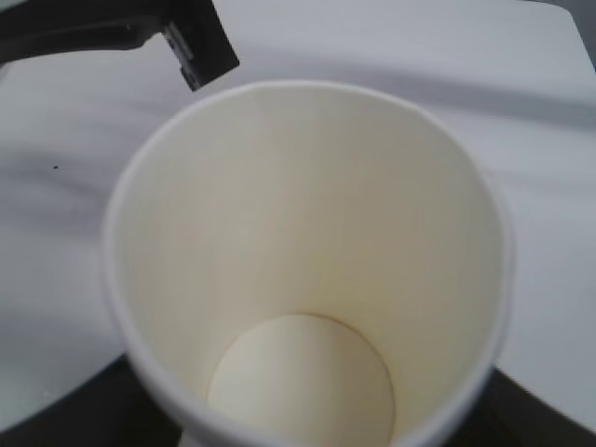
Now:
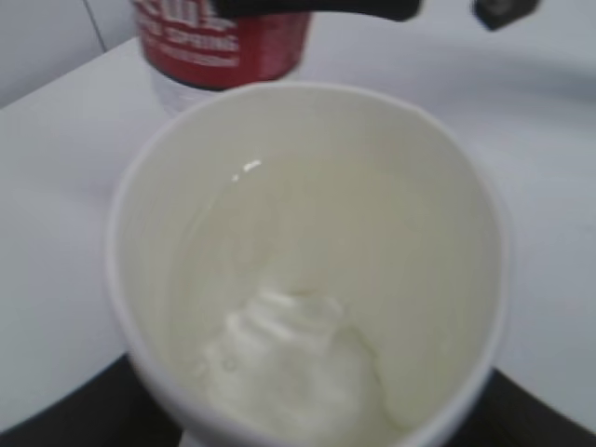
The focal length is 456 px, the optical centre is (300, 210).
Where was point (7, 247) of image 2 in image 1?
out of view
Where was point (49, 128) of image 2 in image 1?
out of view
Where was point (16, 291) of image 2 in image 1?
out of view
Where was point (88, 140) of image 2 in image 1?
out of view
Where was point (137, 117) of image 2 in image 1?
out of view
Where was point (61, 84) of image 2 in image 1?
out of view
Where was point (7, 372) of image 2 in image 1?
out of view
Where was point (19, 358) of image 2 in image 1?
out of view
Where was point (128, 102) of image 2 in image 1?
out of view
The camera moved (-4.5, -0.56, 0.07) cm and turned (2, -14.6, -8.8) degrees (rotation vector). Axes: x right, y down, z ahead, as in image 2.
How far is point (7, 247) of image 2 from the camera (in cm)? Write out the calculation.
Match in image 1: out of view, so can't triangulate
Depth by eye ≈ 24.4 cm
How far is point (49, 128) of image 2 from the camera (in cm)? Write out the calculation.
Match in image 1: out of view, so can't triangulate
Depth by eye ≈ 32.5 cm
